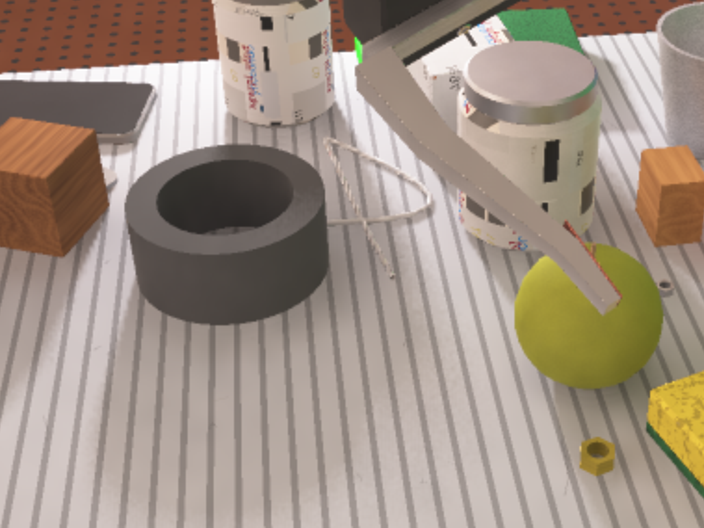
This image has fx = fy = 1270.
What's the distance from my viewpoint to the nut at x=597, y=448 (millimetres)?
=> Approx. 610 millimetres.
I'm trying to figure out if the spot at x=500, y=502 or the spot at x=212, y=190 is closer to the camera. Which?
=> The spot at x=500, y=502.
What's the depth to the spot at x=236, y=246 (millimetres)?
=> Approx. 682 millimetres.
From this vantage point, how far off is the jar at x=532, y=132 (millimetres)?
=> Approx. 692 millimetres.
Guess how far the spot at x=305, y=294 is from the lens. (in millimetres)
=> Approx. 719 millimetres.
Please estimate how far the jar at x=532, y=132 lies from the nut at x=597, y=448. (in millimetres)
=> Approx. 182 millimetres.
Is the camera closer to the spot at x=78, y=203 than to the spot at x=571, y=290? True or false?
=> False.
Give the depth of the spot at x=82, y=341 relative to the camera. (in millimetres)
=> Approx. 701 millimetres.
